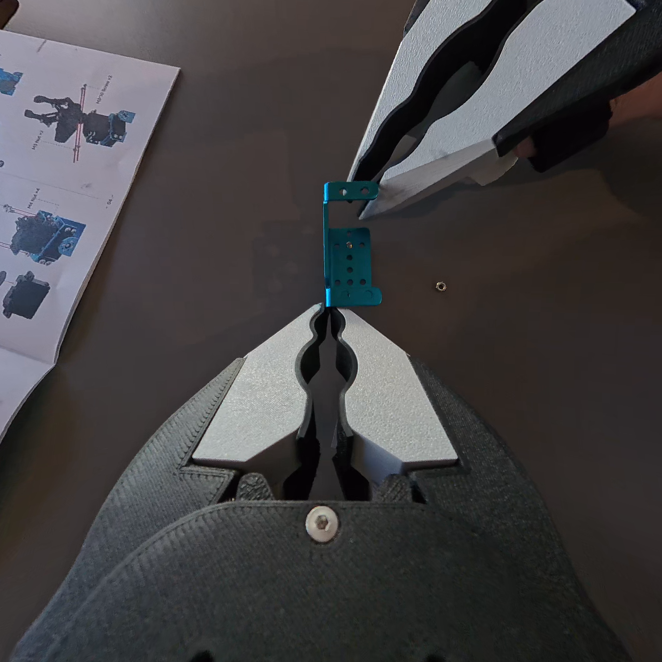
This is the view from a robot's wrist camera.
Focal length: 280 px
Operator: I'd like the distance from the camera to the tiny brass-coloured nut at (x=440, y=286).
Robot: About 15.8 centimetres from the camera.
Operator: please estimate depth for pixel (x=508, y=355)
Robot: I'd estimate 15.1 centimetres.
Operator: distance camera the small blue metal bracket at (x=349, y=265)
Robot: About 15.4 centimetres.
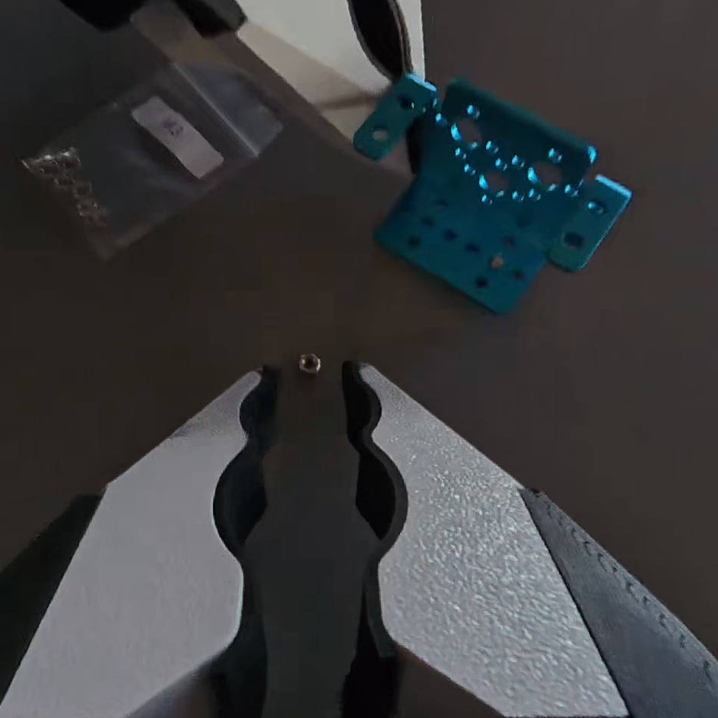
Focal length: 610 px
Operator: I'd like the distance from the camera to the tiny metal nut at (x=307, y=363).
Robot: About 16.1 centimetres from the camera.
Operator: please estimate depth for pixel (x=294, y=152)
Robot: I'd estimate 18.5 centimetres.
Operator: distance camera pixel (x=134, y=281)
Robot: About 16.4 centimetres.
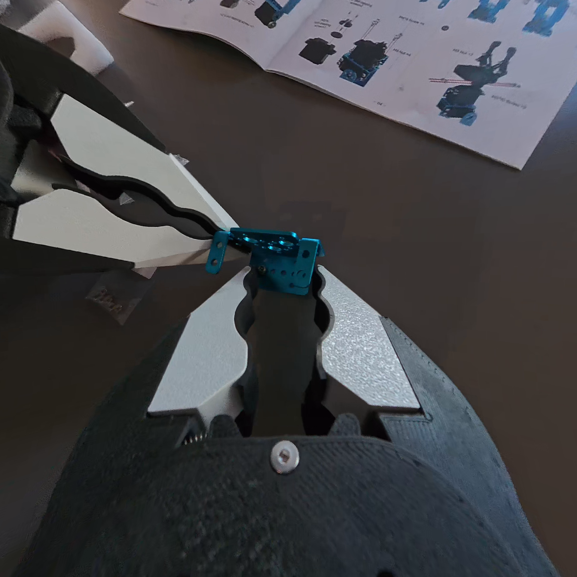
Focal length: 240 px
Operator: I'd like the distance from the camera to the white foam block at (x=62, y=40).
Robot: About 26.1 centimetres from the camera.
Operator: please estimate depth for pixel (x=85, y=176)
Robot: I'd estimate 10.8 centimetres.
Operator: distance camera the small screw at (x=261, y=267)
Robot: About 13.9 centimetres.
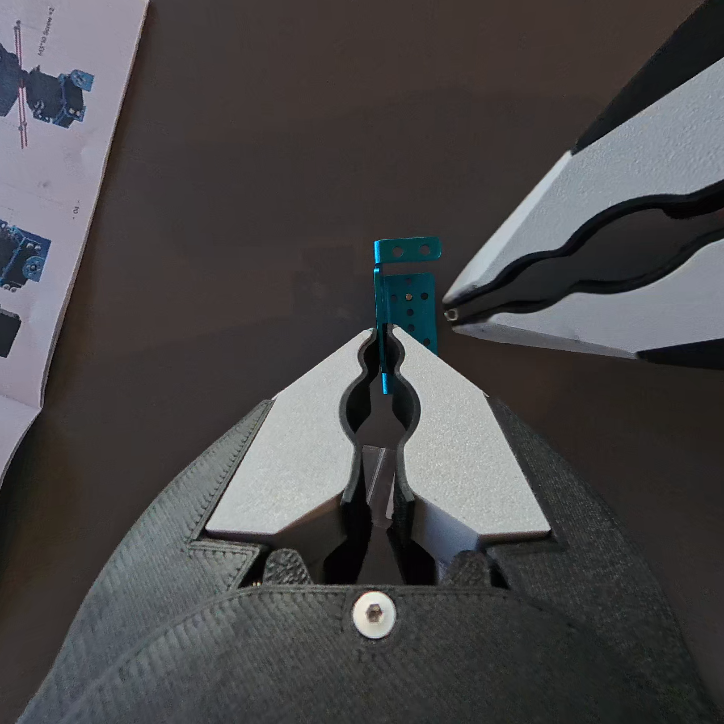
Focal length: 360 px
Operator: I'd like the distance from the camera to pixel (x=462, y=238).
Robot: About 16.6 centimetres from the camera.
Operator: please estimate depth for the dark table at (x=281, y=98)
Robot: I'd estimate 17.4 centimetres.
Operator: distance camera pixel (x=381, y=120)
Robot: About 16.8 centimetres.
